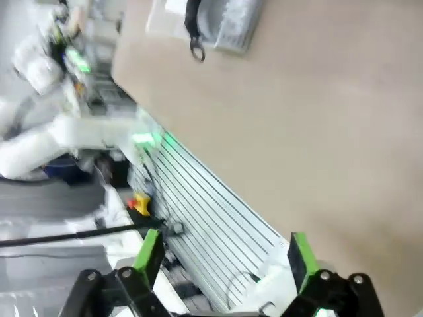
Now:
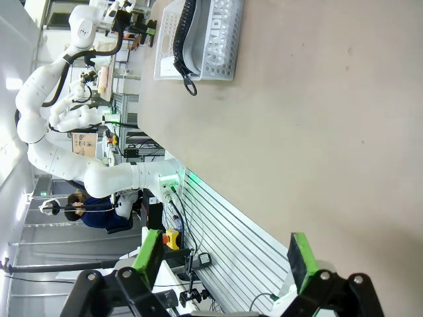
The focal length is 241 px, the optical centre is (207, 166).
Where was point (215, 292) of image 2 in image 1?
[187, 262]
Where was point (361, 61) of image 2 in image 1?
[401, 79]
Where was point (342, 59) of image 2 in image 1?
[382, 70]
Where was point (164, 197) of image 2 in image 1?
[137, 159]
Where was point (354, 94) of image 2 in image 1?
[387, 107]
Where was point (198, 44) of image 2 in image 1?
[216, 6]
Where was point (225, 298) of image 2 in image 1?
[197, 270]
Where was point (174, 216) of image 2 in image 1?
[146, 181]
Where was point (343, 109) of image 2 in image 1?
[371, 118]
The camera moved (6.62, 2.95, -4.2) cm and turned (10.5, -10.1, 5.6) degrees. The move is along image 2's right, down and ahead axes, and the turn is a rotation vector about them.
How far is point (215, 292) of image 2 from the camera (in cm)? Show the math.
Same point in image 1: (187, 262)
Lens distortion: too large to triangulate
Estimated depth ≈ 73.6 cm
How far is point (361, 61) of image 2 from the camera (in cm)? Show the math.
Same point in image 1: (401, 79)
Lens distortion: too large to triangulate
Estimated depth ≈ 20.6 cm
